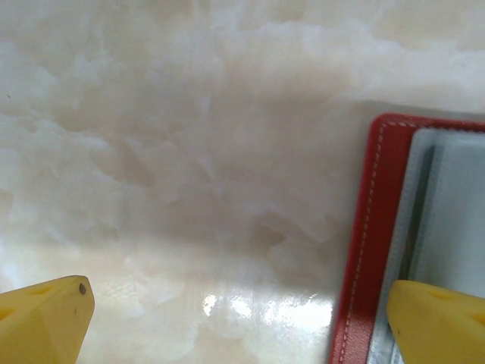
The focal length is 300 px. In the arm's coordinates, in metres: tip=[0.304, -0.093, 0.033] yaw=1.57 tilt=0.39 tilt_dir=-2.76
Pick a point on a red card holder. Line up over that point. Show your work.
Red card holder: at (391, 133)
Where the gripper would land: (248, 267)
Gap right in the picture ≈ 0.048 m
Gap up in the picture ≈ 0.050 m
Picture right, in the arm's axes = (cos(yaw), sin(yaw)) = (cos(1.57), sin(1.57)) = (0.001, 1.000)
Picture up, in the arm's axes = (-sin(yaw), cos(yaw)) = (-1.000, 0.001)
Move = gap right × picture right + gap up × picture up = 0.048 × (0.001, 1.000) + 0.050 × (-1.000, 0.001) = (-0.050, 0.048) m
New position = tip + move = (0.304, -0.093) + (-0.050, 0.048) = (0.254, -0.045) m
Length of the move = √((-0.050)² + 0.048²) = 0.069 m
Already lined up (within 0.02 m)? 0.069 ≥ 0.02, so no
